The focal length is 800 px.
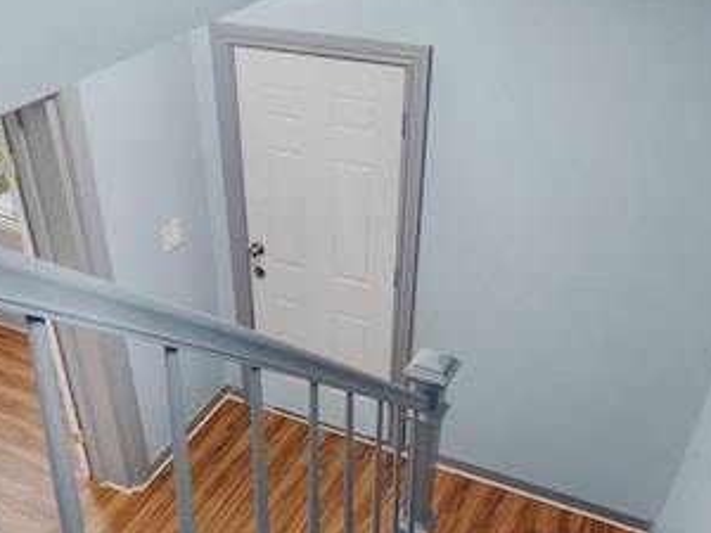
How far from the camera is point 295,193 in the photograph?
127 inches

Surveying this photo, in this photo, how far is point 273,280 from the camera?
11.4ft

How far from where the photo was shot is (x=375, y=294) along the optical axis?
330 cm

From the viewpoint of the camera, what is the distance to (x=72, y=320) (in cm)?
84

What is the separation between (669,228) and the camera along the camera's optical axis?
263 centimetres

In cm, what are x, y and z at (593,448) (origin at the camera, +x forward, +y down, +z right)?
(311, 72, 93)

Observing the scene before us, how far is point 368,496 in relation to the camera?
327cm

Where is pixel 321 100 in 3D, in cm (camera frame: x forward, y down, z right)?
(299, -59, -13)

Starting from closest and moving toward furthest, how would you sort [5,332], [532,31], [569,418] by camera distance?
[532,31], [569,418], [5,332]

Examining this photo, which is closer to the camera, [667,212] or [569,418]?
[667,212]

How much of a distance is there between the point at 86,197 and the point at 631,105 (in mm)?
1737

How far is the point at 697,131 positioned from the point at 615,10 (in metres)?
0.43

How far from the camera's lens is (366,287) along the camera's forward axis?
330 centimetres

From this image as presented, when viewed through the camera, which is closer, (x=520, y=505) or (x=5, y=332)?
(x=520, y=505)

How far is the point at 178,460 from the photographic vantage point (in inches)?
44.6

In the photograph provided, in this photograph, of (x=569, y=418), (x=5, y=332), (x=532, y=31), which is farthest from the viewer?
(x=5, y=332)

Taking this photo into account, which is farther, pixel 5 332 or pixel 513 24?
pixel 5 332

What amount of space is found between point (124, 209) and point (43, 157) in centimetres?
39

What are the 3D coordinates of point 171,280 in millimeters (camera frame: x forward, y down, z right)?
(3180, 63, -737)

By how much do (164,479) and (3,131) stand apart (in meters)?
1.59

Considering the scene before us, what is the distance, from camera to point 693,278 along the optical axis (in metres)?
2.66

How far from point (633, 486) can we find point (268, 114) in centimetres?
202

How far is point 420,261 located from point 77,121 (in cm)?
133
